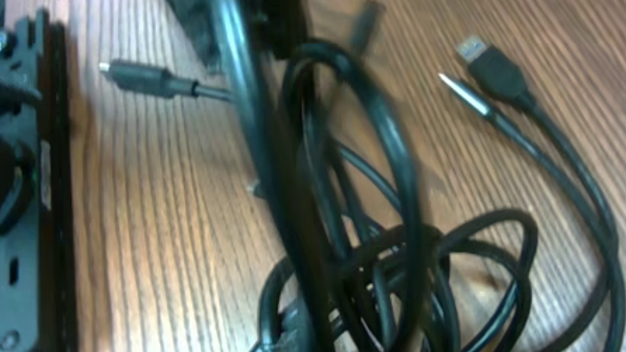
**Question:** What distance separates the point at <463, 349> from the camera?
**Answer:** 6.5 inches

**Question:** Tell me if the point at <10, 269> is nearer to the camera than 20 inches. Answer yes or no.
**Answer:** Yes

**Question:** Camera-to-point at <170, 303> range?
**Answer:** 9.0 inches

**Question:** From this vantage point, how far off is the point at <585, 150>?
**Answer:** 7.4 inches

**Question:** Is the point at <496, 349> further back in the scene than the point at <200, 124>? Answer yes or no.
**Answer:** No

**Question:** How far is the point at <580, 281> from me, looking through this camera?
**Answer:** 6.7 inches

